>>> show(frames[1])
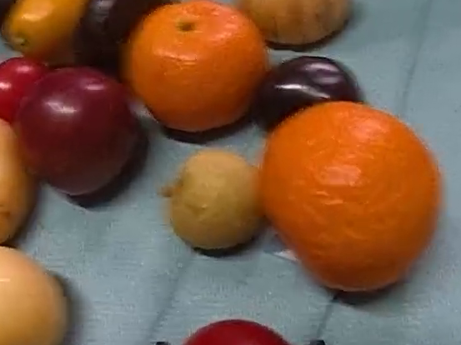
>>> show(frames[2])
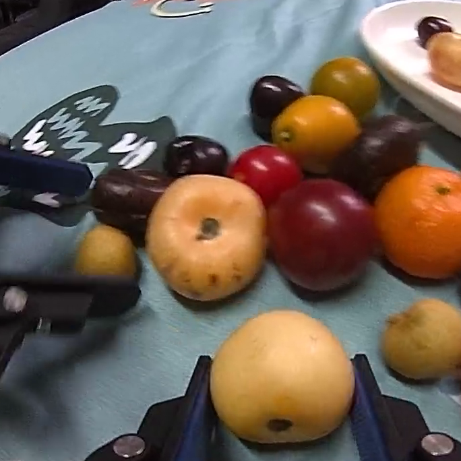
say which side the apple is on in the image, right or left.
right
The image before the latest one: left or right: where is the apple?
left
